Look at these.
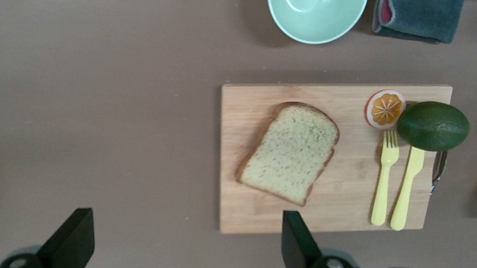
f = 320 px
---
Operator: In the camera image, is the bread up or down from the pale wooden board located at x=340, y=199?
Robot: Up.
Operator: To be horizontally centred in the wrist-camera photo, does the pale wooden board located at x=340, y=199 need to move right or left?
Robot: Left.
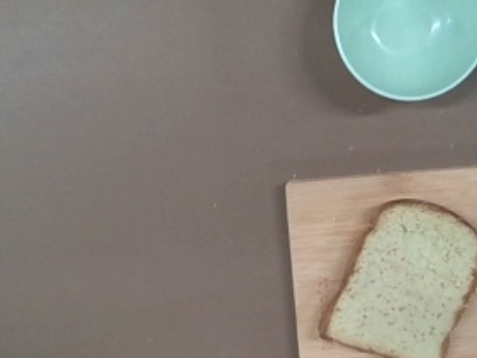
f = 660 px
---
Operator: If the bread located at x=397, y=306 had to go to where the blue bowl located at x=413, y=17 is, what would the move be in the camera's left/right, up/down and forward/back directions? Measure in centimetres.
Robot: Right: 0.3 cm, then up: 23.8 cm, then back: 5.5 cm.
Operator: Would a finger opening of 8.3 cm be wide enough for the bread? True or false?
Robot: False.
